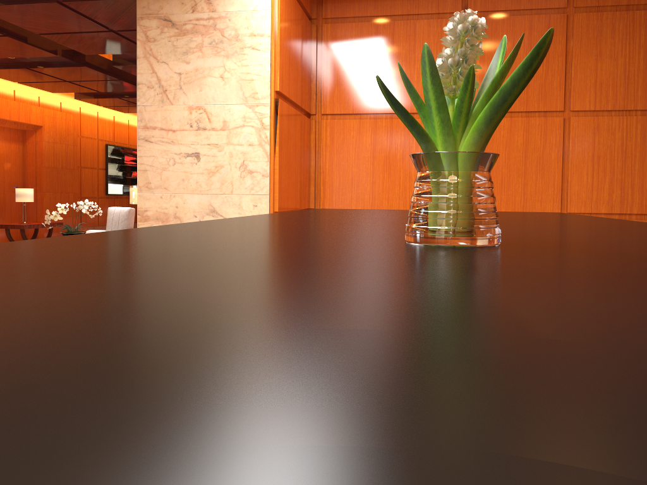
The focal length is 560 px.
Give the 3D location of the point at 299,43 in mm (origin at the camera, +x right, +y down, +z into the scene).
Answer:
(-181, -1346, 4273)

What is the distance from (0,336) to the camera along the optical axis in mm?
202

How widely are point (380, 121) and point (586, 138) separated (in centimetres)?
162

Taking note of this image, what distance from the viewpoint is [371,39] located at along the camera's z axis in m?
4.64

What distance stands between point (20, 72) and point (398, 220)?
10499mm

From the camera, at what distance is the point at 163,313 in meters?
0.24

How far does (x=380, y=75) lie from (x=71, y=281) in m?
4.52

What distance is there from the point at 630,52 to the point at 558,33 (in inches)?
21.7

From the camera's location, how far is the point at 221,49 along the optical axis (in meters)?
3.71

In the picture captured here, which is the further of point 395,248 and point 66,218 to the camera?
point 66,218

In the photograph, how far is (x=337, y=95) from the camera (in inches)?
185

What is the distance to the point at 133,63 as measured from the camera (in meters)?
9.11

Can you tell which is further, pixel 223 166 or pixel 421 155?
pixel 223 166

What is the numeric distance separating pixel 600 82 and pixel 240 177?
2881 millimetres

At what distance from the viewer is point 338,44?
4687 mm

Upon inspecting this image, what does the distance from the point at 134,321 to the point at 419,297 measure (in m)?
0.14

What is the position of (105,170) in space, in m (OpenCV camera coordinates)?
(-6.19, -1.40, 15.87)

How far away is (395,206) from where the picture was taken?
4.65m

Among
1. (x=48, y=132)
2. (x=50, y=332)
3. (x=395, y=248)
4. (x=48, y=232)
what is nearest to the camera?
(x=50, y=332)

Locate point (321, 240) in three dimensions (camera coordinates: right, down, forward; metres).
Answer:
(0.00, 0.02, 0.65)

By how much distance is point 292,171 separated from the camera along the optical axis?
4111 mm

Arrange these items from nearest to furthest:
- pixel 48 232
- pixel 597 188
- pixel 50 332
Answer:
pixel 50 332 → pixel 597 188 → pixel 48 232

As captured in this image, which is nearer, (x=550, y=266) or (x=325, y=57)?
(x=550, y=266)
